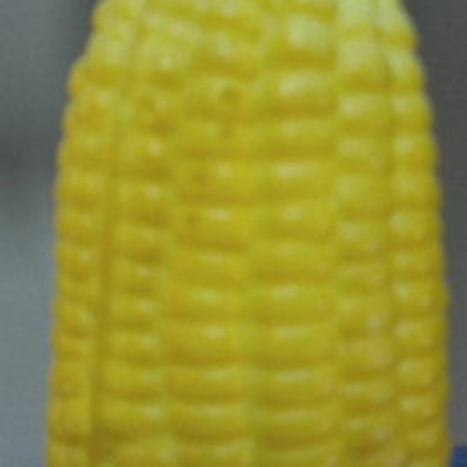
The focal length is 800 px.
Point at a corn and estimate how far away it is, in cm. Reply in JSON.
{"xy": [248, 390], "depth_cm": 10.2}
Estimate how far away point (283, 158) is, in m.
0.10
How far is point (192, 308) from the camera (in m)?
0.10
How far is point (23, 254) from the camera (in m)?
0.24
